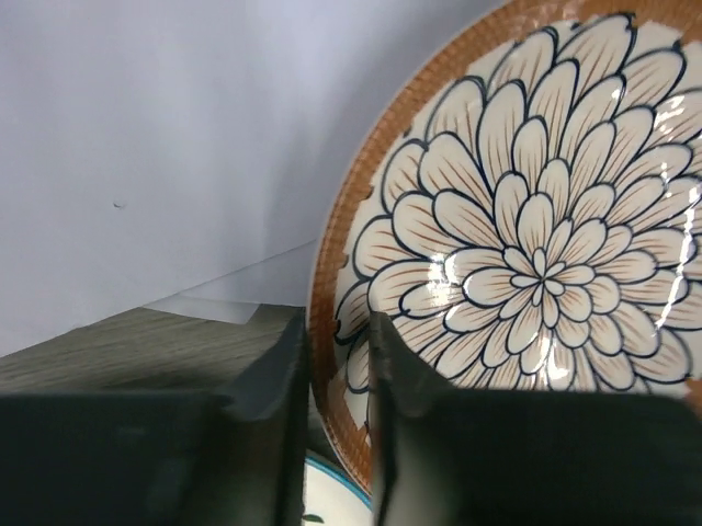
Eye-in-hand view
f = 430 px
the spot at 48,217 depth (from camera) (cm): 12
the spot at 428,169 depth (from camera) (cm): 14
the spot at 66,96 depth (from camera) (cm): 11
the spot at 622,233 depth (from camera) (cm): 18
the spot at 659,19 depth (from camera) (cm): 14
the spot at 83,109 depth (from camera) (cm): 12
